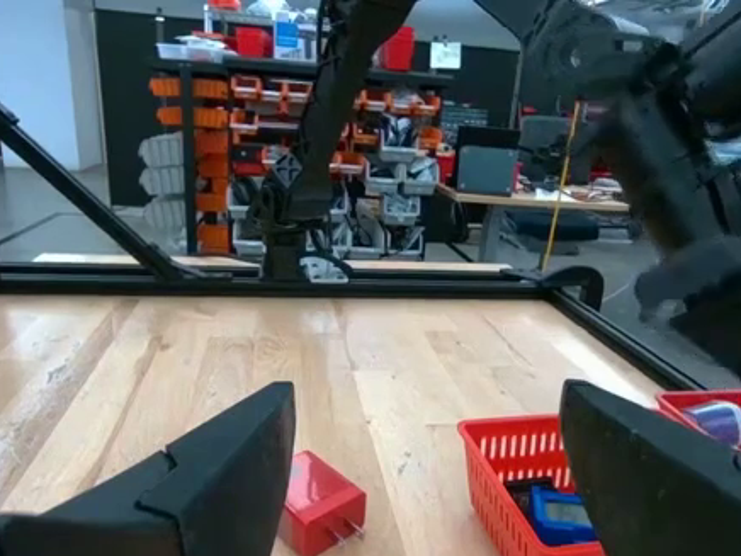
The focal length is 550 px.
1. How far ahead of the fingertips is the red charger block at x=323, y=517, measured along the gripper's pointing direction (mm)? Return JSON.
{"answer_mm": 150}
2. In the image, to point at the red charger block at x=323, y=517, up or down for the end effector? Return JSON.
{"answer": "down"}
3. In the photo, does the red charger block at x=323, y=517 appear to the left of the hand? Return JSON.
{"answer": true}
